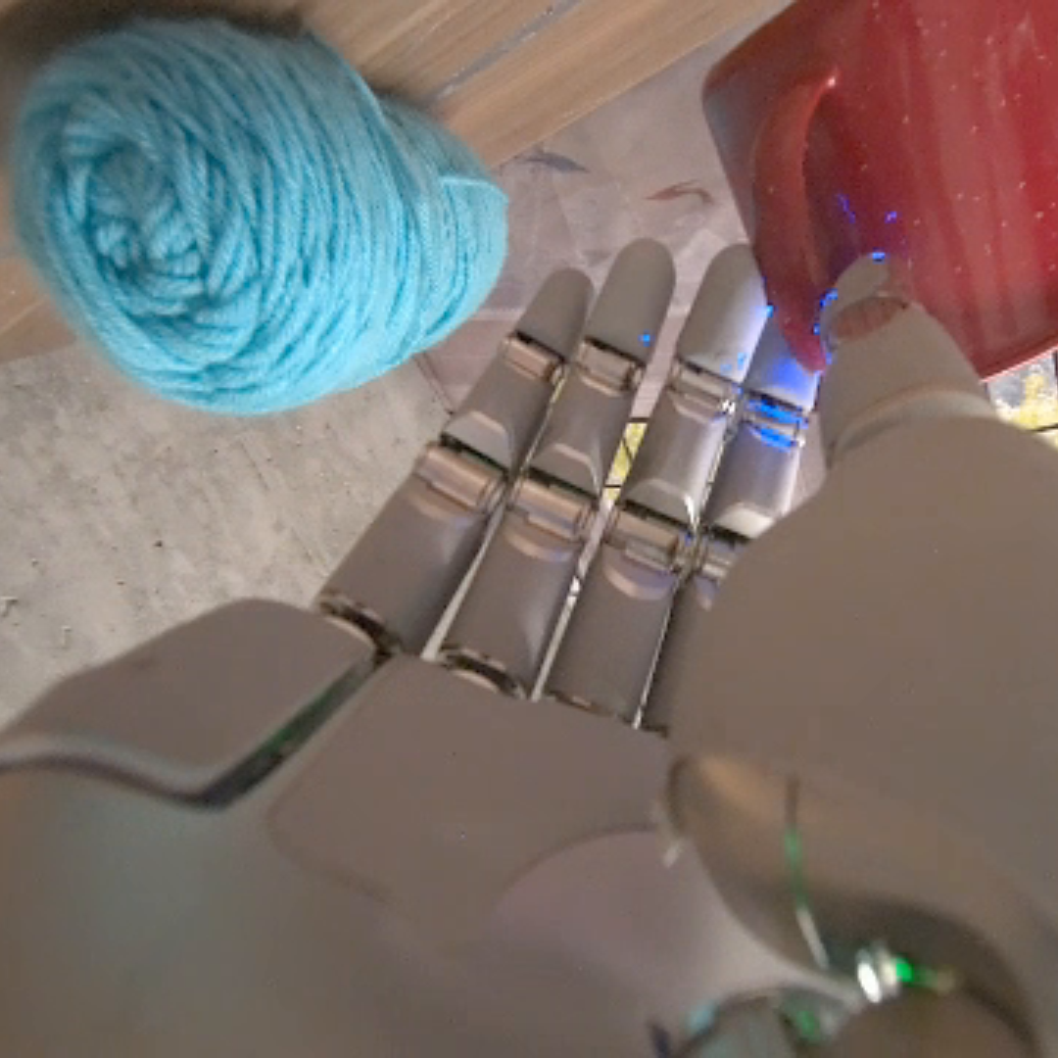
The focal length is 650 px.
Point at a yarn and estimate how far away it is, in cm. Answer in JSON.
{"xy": [242, 218], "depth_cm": 17.1}
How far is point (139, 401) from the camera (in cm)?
52.8
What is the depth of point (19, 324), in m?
0.389
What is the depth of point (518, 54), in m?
0.342
